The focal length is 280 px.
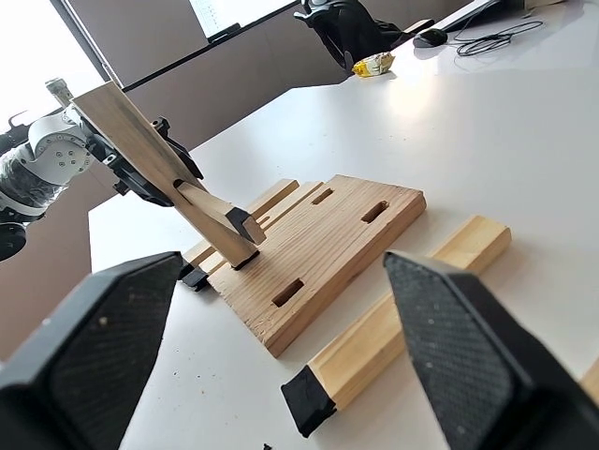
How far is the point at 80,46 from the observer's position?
1.058 m

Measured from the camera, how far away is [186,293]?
14.30 inches

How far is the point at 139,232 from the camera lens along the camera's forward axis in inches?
21.40

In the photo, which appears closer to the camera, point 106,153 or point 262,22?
point 106,153

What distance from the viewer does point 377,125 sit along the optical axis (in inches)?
20.24

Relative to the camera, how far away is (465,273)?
0.071 meters

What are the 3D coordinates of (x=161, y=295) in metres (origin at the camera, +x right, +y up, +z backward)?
(-0.040, -0.016, -0.086)

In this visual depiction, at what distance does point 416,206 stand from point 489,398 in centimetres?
27.2

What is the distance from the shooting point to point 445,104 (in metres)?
0.474

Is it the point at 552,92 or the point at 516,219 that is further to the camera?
the point at 552,92

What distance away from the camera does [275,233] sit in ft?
1.135

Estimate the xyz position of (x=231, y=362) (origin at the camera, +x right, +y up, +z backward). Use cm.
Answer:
(-5.6, -11.2, -26.5)

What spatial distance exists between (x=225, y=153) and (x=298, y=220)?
43.9 cm

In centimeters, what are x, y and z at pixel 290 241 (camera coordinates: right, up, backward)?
(-0.2, 0.0, -32.4)

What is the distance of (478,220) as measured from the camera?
24.9 cm

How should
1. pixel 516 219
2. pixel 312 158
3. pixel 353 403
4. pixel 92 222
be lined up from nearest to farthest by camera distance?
pixel 353 403
pixel 516 219
pixel 312 158
pixel 92 222

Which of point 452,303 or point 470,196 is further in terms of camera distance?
point 470,196

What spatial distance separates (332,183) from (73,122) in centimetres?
31.1

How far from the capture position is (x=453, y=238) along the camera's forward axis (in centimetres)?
24.5

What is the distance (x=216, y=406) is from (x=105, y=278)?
0.700 ft

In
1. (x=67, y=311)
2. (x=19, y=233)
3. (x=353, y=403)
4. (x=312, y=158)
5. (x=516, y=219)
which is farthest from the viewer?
(x=312, y=158)

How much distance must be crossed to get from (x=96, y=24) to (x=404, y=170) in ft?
4.160

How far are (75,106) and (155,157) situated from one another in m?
0.069
